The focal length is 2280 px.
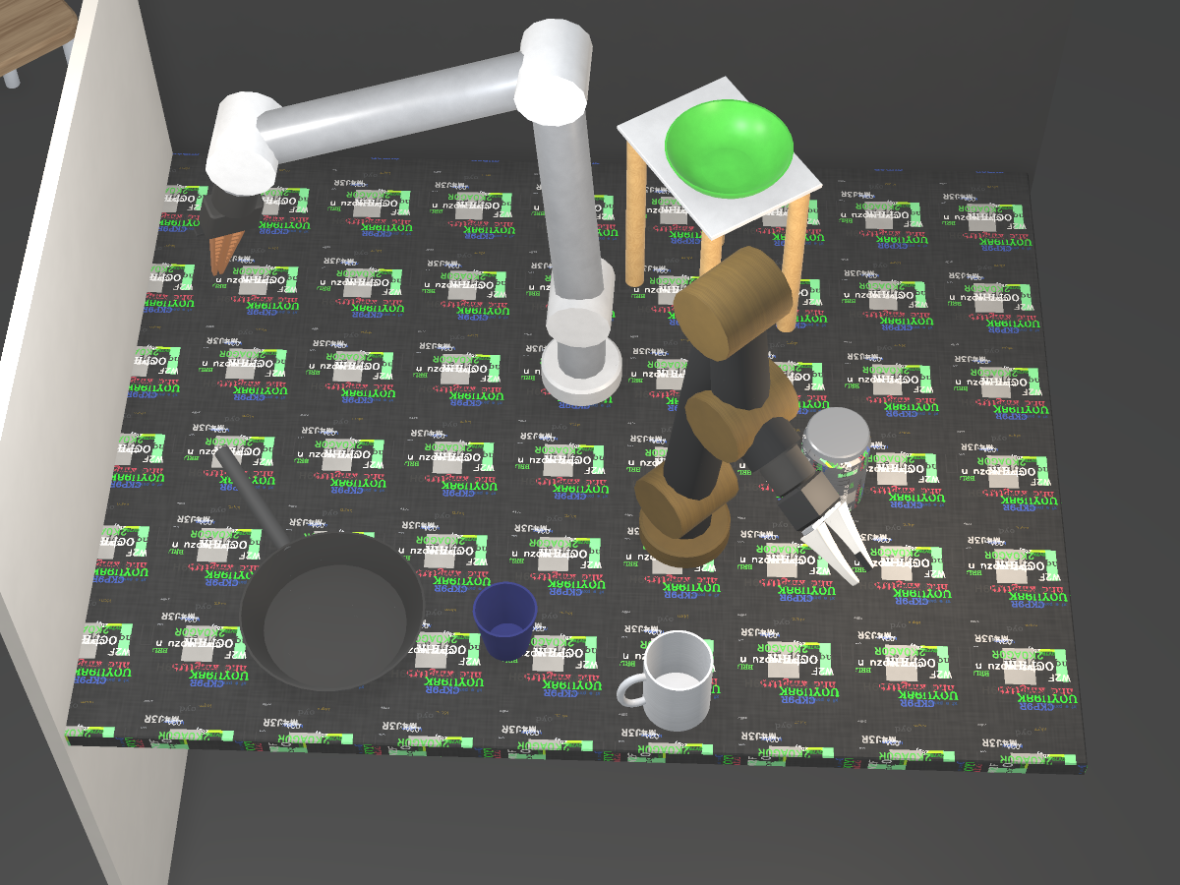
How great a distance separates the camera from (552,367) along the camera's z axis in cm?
317.5

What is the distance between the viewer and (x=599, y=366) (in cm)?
315.9

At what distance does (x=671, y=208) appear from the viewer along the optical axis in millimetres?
3386

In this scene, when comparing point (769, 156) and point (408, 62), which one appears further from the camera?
point (408, 62)

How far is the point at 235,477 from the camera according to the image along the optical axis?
119.49 inches

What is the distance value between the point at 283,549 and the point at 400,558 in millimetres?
155

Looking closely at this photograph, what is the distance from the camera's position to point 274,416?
3.172 metres

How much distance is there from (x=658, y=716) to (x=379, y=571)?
1.408ft

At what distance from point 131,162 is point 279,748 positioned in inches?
33.99

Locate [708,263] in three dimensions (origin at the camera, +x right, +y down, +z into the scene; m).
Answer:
(0.156, -0.237, 3.012)

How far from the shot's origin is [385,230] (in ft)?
11.040

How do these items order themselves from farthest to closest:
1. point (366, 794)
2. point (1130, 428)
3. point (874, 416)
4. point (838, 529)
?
point (1130, 428), point (366, 794), point (874, 416), point (838, 529)

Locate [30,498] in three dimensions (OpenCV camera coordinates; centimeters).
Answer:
(-66.2, 6.6, 270.3)

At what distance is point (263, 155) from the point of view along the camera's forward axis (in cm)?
275.6

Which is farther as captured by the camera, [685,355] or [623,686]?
[685,355]

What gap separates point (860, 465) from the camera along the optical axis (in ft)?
9.806

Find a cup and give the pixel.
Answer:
(505, 619)

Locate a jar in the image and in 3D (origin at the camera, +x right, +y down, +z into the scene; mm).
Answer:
(839, 450), at (324, 11, 2965)

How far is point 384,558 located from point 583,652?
292mm
